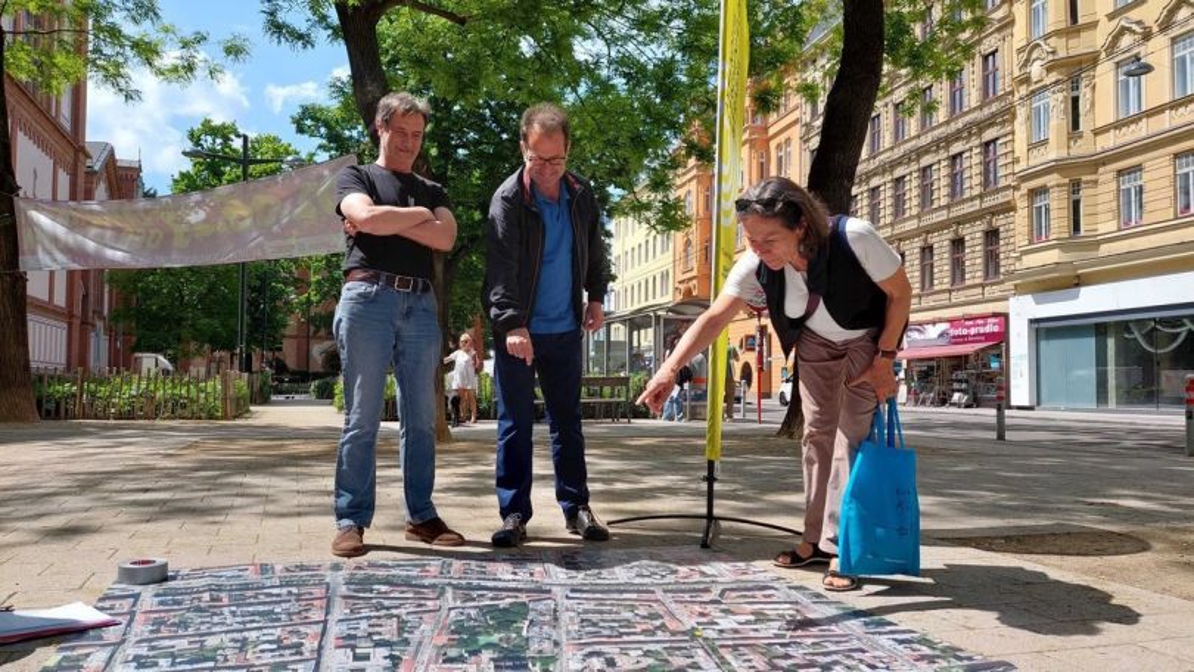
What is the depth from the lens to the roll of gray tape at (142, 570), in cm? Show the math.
Edge pixels: (117, 572), (169, 572)
Actual size across the line of sight ≈ 18.8 cm
Apparent size = 169 − 117 = 52 px
Focal length ≈ 940 px
Depth = focal length × actual size ÷ apparent size = 940 × 18.8 ÷ 52 = 339.8 cm
